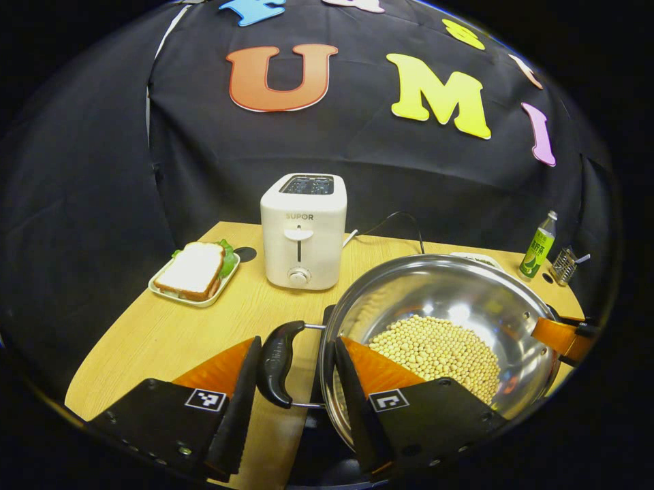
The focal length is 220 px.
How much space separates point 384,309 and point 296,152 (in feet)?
1.57

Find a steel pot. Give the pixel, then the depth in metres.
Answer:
(450,292), 0.231 metres

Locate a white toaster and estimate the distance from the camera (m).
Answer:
(300, 232), 0.273 m

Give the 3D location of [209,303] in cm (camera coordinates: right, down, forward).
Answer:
(-16.8, 9.6, 27.1)

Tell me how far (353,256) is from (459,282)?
241mm

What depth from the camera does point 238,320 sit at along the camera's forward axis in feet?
0.86

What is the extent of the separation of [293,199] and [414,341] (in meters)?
0.24

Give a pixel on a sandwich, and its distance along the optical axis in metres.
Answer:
[196, 272], 0.287 metres

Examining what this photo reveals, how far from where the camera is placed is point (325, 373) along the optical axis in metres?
0.11

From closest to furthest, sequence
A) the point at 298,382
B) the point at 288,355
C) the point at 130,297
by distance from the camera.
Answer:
the point at 288,355
the point at 298,382
the point at 130,297

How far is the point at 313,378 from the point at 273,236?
20.8 cm

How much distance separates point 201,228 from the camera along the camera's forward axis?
597 mm

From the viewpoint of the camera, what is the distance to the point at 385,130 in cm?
48.9

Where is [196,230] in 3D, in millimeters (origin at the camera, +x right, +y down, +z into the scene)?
(-409, -55, 597)

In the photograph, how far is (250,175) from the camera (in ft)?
1.76

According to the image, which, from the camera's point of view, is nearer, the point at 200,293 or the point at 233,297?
the point at 200,293

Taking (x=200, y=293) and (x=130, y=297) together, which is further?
(x=130, y=297)

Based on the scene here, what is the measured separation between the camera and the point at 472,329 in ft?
0.69

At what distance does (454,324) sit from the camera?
0.22m

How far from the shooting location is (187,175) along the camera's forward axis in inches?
20.10
